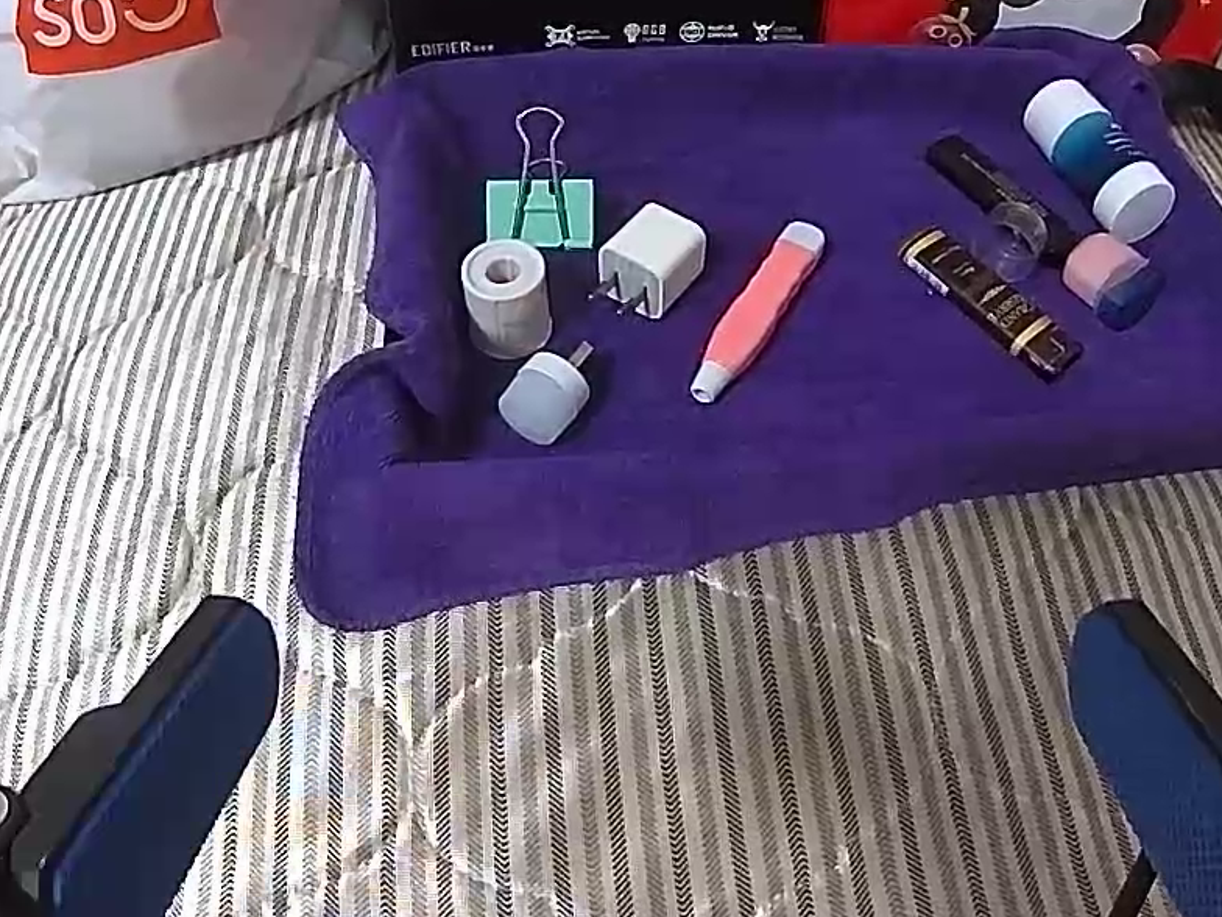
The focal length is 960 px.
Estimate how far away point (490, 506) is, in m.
0.26
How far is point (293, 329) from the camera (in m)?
0.34
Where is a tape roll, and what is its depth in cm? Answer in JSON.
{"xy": [502, 273], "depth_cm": 32.4}
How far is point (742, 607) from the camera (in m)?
0.28
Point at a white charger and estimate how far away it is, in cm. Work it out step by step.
Location: (658, 253)
Edges: (612, 299), (691, 221)
Size in pixels = √((691 − 612)² + (299 − 221)²) = 111 px
Physical size ≈ 3.9 cm
Depth = focal length × physical size / size in pixels = 960 × 3.9 / 111 = 33.7 cm
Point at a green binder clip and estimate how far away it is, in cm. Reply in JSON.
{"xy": [546, 211], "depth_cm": 35.9}
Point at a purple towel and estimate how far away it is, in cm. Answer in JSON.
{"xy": [416, 443], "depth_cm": 27.3}
